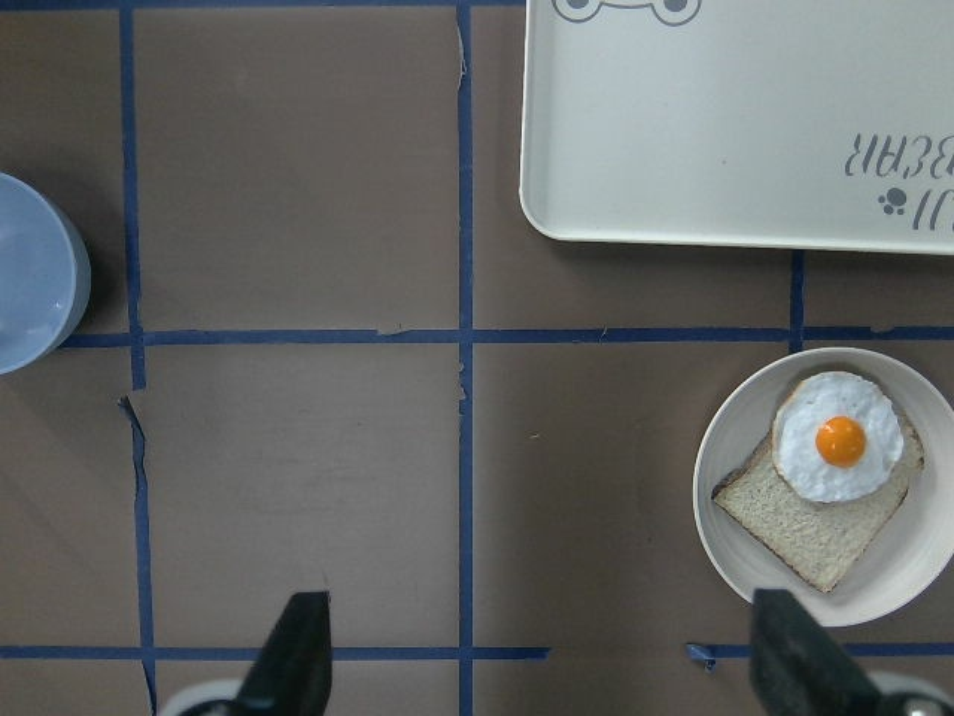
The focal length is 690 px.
Q: Please report the distance between the fingertips and the plate located at (738, 560). I need it in centimeters.
A: 39.3 cm.
